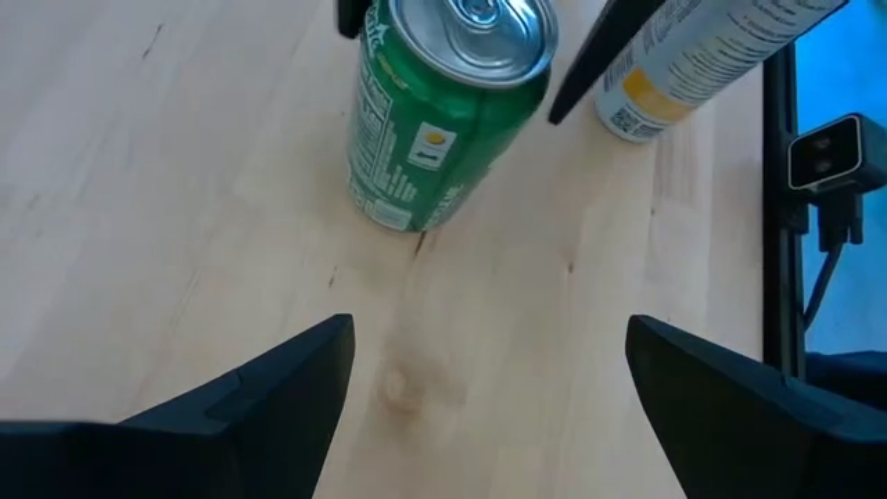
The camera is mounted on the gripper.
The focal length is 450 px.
In the left-right direction, the green can at (458,54) is displaced from the claw by 0.7 centimeters to the left.
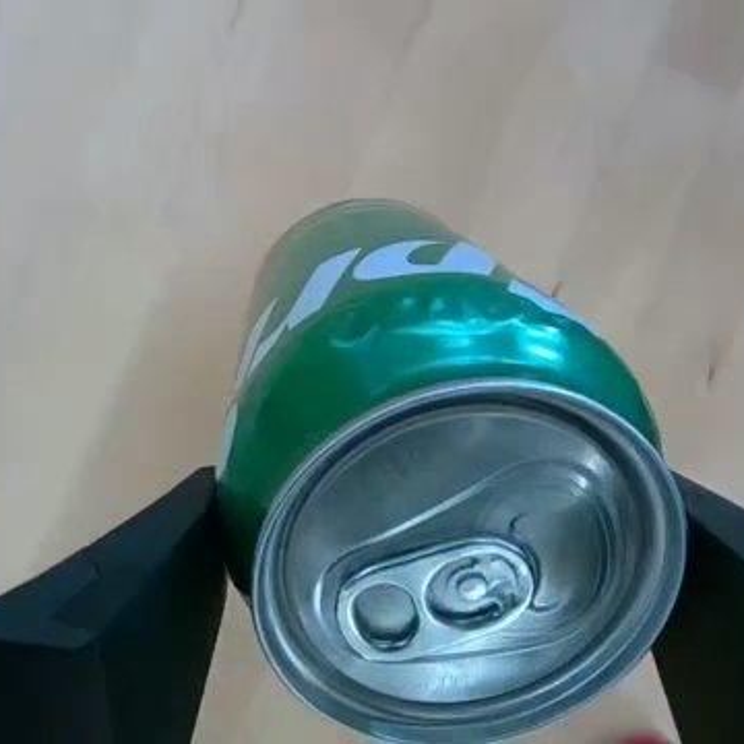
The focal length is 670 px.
In the left-right direction, the can at (453,513) is displaced from the claw by 0.3 centimeters to the right.
